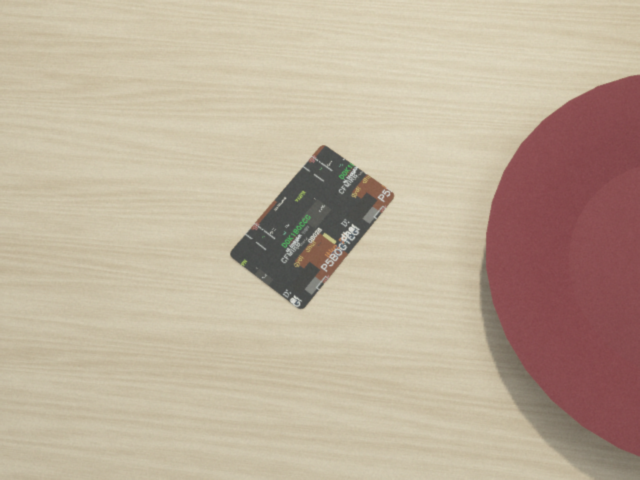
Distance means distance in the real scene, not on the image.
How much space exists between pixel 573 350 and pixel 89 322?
0.262 m

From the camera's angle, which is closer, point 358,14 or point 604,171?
point 604,171

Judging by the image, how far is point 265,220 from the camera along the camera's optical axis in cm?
50.0

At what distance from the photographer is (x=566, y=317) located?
1.514 feet

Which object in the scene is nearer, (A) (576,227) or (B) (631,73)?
(A) (576,227)

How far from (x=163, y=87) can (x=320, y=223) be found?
132mm

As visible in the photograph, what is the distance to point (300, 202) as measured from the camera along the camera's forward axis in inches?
19.75

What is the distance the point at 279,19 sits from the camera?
543 mm

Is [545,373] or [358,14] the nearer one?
[545,373]

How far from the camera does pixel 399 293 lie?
18.92 inches

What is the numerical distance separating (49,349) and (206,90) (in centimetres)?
17.7

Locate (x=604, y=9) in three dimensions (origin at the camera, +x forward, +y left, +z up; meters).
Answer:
(0.528, -0.171, 0.139)

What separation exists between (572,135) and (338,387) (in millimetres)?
189

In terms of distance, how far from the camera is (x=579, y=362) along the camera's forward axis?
449 millimetres

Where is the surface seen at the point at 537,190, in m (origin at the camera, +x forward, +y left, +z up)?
(0.479, -0.119, 0.027)

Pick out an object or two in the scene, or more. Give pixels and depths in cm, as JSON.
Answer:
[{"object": "card", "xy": [312, 226], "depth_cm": 49.6}]

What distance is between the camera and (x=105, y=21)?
0.553 meters

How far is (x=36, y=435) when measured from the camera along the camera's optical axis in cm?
47.0
